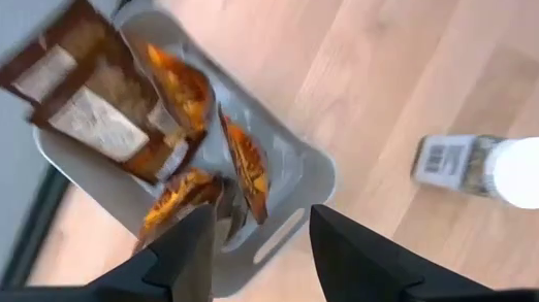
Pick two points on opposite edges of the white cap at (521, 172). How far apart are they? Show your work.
Real size ~ 4.2 cm
Edge pixels: (521, 139), (521, 207)
Apparent size = 207 - 139 = 68 px
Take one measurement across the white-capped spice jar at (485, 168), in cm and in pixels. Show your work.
Real size ~ 4.1 cm
Edge pixels: (484, 194), (487, 135)
Apparent size = sqrt((487 - 484)**2 + (194 - 135)**2) = 59 px
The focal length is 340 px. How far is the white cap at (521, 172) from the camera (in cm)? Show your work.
Depth = focal length * real size / apparent size = 340 * 4.2 / 68 = 21.0 cm
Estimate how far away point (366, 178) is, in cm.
31.2
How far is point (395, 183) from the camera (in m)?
0.311
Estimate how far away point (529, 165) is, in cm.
20.2
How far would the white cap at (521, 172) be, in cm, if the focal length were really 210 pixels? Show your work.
Depth = focal length * real size / apparent size = 210 * 4.2 / 68 = 13.0 cm
